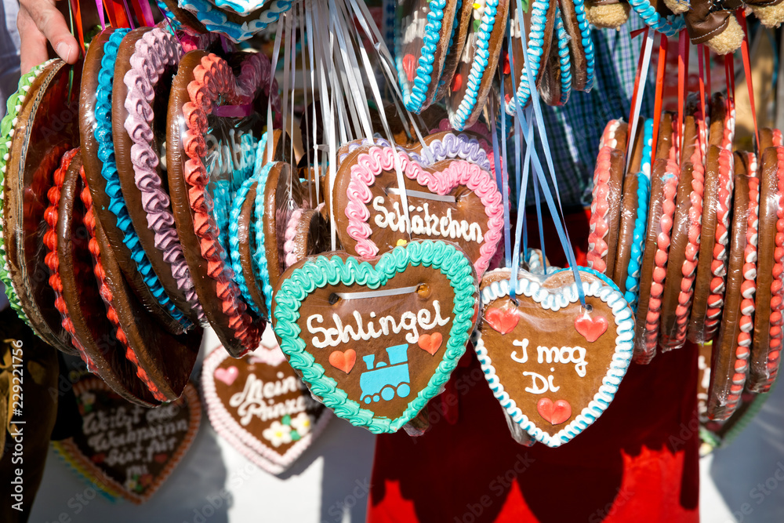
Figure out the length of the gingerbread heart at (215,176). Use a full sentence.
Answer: The longest measurement of the gingerbread heart at (215,176) is around 20.8 cm.
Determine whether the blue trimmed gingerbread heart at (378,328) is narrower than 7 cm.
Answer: No.
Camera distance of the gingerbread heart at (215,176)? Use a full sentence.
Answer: Judging by eye, the gingerbread heart at (215,176) is 57.9 cm from the camera.
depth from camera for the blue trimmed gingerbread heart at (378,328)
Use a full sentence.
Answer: The camera is separated from the blue trimmed gingerbread heart at (378,328) by 55.6 cm.
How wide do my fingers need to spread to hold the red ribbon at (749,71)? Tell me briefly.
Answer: The width of the red ribbon at (749,71) is 0.5 cm.
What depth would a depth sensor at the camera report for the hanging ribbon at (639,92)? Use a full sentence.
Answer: The distance from the camera to the hanging ribbon at (639,92) is 61.6 cm.
